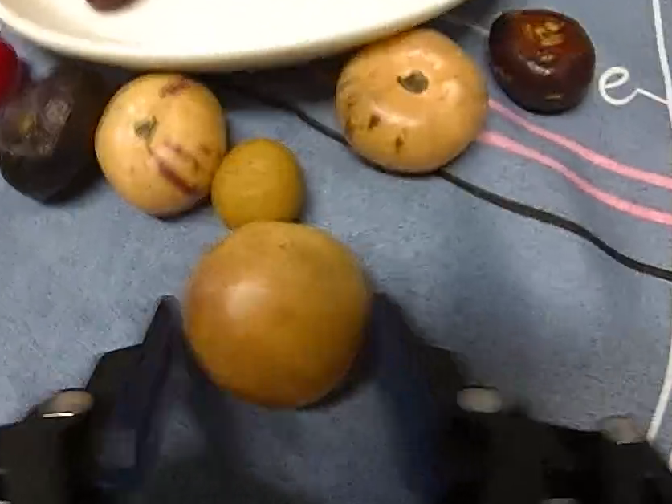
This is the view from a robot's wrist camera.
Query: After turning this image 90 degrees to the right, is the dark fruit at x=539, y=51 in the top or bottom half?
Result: bottom
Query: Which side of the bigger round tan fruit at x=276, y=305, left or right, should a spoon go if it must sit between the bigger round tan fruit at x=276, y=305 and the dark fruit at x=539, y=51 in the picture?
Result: right
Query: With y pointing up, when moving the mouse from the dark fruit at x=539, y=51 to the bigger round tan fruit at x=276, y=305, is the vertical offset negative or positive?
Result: negative
